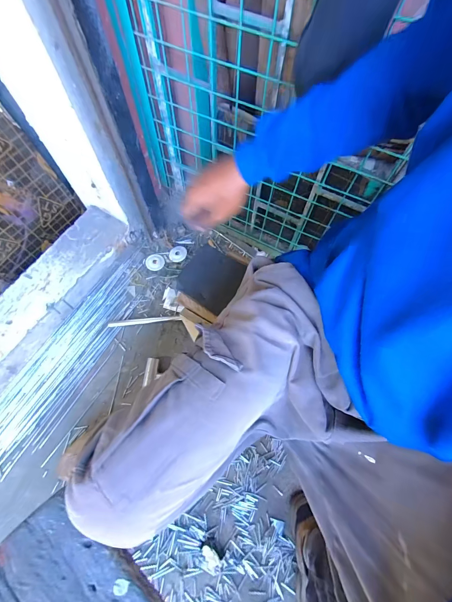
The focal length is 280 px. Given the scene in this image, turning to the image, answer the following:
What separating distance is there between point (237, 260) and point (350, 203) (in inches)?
11.83

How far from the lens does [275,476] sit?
2.321 ft

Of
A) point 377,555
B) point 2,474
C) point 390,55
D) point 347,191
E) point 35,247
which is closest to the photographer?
point 390,55

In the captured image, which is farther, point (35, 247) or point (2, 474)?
point (35, 247)

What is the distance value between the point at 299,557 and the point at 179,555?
0.278 metres

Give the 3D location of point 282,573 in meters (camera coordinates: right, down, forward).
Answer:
(0.134, 0.640, 0.636)

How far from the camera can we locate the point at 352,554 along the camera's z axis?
0.316 m

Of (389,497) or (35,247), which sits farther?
(35,247)

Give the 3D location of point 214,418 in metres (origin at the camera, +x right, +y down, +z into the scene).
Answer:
(-0.012, 0.126, 0.293)

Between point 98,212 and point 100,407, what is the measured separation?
59.5cm

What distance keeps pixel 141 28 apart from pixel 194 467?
76.2cm

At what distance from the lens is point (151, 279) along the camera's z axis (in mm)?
889

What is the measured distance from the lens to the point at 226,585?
0.626 meters

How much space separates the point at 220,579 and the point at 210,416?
0.617 m

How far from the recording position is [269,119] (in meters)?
0.329

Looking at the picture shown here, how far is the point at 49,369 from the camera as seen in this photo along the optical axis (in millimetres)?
785

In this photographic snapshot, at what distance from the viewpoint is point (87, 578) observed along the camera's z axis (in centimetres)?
31.7

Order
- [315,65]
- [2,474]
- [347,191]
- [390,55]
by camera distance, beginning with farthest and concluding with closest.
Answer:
[2,474] > [347,191] > [315,65] > [390,55]

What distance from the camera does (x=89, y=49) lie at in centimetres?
43.8

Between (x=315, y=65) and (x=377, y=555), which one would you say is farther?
(x=315, y=65)

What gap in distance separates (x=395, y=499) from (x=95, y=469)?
1.123 ft

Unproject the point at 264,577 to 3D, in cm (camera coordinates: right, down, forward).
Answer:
(9.1, 65.1, 63.7)

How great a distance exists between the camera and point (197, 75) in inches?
24.42
